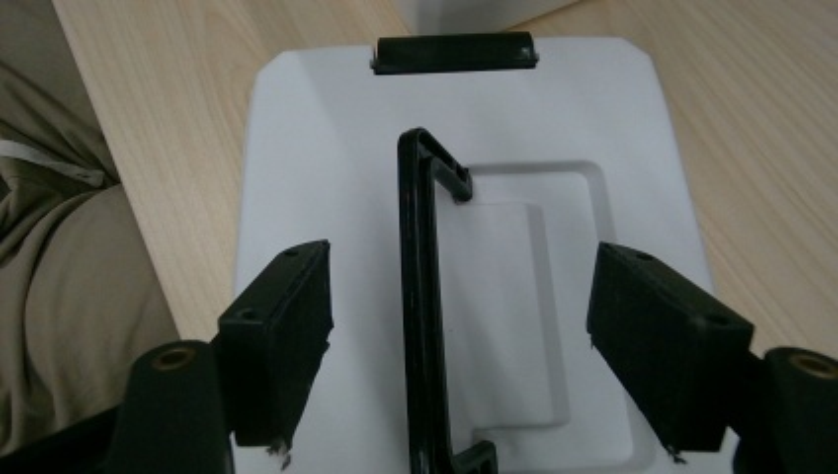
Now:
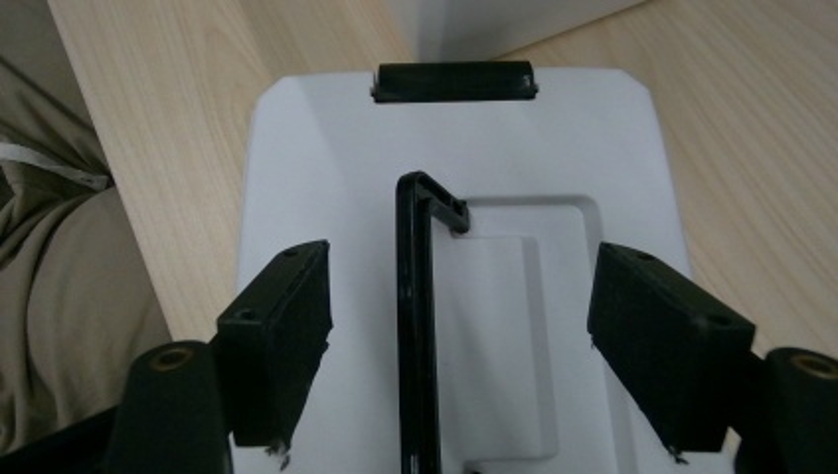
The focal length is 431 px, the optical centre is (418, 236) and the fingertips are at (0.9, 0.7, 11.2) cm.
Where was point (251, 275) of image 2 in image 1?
[253, 268]
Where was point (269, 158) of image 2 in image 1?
[269, 132]
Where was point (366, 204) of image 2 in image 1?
[368, 176]
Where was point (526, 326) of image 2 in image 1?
[533, 293]
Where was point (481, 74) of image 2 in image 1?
[480, 44]
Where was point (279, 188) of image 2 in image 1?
[280, 162]
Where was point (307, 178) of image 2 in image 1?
[308, 151]
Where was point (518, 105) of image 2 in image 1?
[519, 74]
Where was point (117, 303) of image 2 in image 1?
[116, 296]
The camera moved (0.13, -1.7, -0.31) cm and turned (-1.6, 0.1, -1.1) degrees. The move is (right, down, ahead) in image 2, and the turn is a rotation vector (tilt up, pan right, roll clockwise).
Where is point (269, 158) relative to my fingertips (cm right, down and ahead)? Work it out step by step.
Same point in image 1: (269, 132)
Lens distortion: small
With the camera's turn undone = (269, 132) rotated by (1.6, -0.1, 1.1) degrees = (269, 116)
Parallax in y = 116 - 158 = -42 px
Pixels from centre = 116 - 236 = -120 px
Depth = (focal length * move down - pixels from centre * move ahead) / parallax = (431 * (-1.7) - (-120) * (-0.31)) / (-42) = (-732.7 - 37.2) / (-42) = -769.9 / (-42) = 18.3 cm
Right of the camera = (x - centre x) * depth / focal length = (269 - 418) * 18.3 / 431 = -6.3 cm
Down from the camera = (y - centre y) * depth / focal length = (158 - 236) * 18.3 / 431 = -3.3 cm
From the fingertips = (right, down, depth) - fingertips = (-6.3, -3.3, 18.3) - (0.9, 0.7, 11.2) = (-7.2, -4.0, 7.1) cm
Between the fingers? no
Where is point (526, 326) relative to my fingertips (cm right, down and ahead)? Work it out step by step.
Same point in image 1: (533, 293)
Lens distortion: small
With the camera's turn undone = (533, 293) rotated by (1.6, -0.1, 1.1) degrees = (531, 283)
Parallax in y = 283 - 326 = -43 px
Pixels from centre = 283 - 236 = 47 px
Depth = (focal length * move down - pixels from centre * move ahead) / parallax = (431 * (-1.7) - 47 * (-0.31)) / (-43) = (-732.7 - (-14.57)) / (-43) = -718.13 / (-43) = 16.7 cm
Right of the camera = (x - centre x) * depth / focal length = (526 - 418) * 16.7 / 431 = 4.2 cm
Down from the camera = (y - centre y) * depth / focal length = (326 - 236) * 16.7 / 431 = 3.5 cm
From the fingertips = (right, down, depth) - fingertips = (4.2, 3.5, 16.7) - (0.9, 0.7, 11.2) = (3.3, 2.8, 5.5) cm
Between the fingers? no
